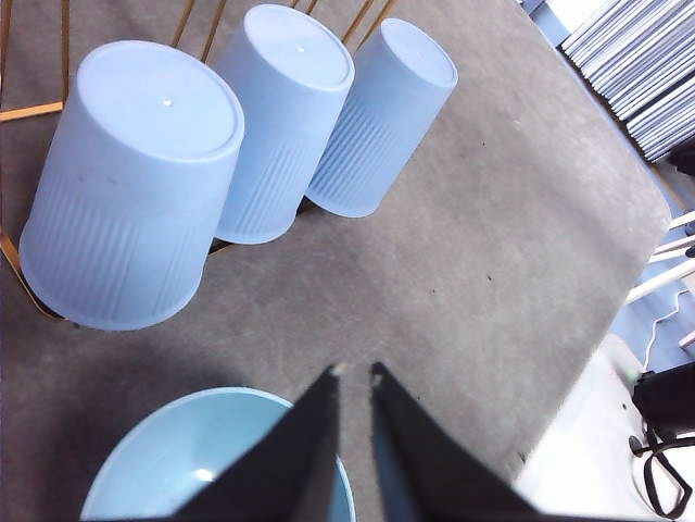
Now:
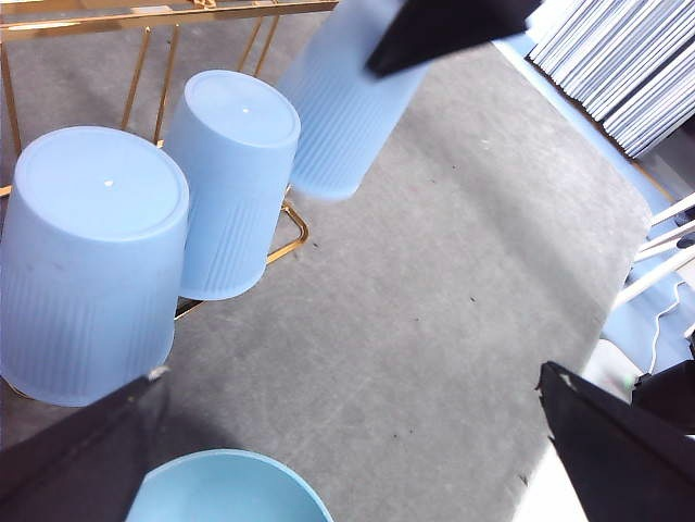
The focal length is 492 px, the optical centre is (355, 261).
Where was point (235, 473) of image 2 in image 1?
[252, 413]
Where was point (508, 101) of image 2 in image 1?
[544, 85]
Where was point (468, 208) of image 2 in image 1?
[494, 187]
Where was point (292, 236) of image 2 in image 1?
hidden
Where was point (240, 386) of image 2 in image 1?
[258, 333]
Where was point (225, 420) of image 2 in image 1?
[241, 363]
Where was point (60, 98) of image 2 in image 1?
[100, 23]
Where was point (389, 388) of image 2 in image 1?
[401, 354]
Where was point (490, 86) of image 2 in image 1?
[527, 67]
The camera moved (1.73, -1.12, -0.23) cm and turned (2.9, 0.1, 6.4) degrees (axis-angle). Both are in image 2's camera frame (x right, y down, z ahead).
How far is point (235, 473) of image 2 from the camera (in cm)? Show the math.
Same point in image 1: (252, 413)
Lens distortion: small
Corrected for the turn = (252, 413) rotated by (-2.9, -0.1, -6.4) degrees = (269, 452)
Shift in x = 269 - 235 = 34 px
Pixels from centre = 269 - 355 = -86 px
Depth = (focal length * move right - pixels from centre * move ahead) / shift = (492 * 1.73 - (-86) * (-0.23)) / 34 = (851.16 - 19.78) / 34 = 831.38 / 34 = 24.5 cm
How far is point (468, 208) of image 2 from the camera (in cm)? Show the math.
Same point in image 1: (494, 187)
Lens distortion: small
Corrected for the turn = (494, 187) rotated by (-2.9, -0.1, -6.4) degrees = (484, 197)
Shift in x = 484 - 468 = 16 px
Pixels from centre = 484 - 355 = 129 px
Depth = (focal length * move right - pixels from centre * move ahead) / shift = (492 * 1.73 - 129 * (-0.23)) / 16 = (851.16 - (-29.67)) / 16 = 880.83 / 16 = 55.1 cm
